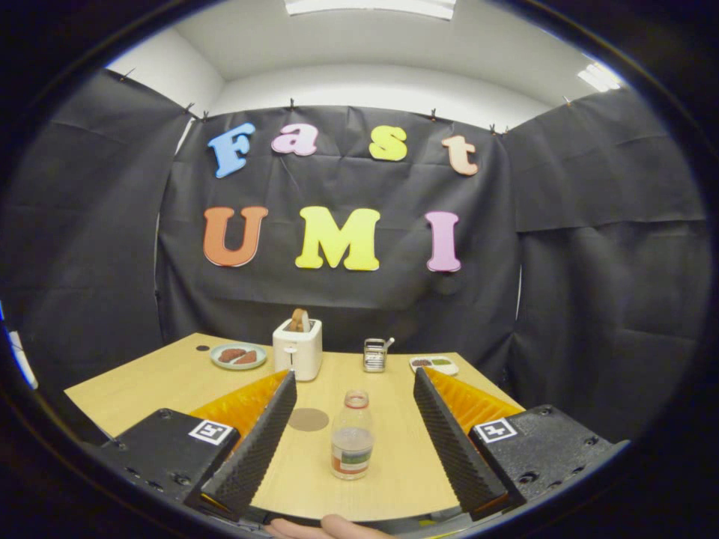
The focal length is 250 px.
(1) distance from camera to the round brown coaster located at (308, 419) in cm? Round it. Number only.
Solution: 42
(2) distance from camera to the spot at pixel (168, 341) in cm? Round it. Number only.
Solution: 91
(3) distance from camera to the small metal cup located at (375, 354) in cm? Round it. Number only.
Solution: 74
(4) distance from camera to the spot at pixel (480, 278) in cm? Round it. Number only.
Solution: 105
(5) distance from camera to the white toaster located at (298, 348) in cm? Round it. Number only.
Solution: 61
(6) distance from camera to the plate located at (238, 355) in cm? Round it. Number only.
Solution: 69
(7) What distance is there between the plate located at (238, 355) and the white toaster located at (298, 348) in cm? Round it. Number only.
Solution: 26
